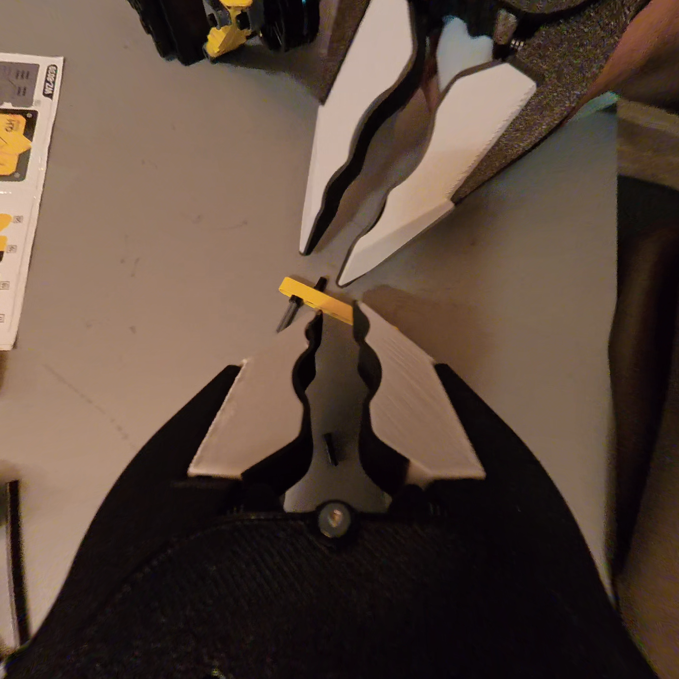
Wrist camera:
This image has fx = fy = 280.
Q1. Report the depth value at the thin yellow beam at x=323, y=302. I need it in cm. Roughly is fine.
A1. 16 centimeters

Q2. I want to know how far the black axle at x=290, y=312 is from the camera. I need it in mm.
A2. 161 millimeters

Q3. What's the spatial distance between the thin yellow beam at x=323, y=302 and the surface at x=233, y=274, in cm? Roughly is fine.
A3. 5 centimeters

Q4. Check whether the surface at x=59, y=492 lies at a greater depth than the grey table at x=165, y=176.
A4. no

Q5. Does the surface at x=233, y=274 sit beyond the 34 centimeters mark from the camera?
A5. no

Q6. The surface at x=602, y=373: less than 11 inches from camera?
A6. yes

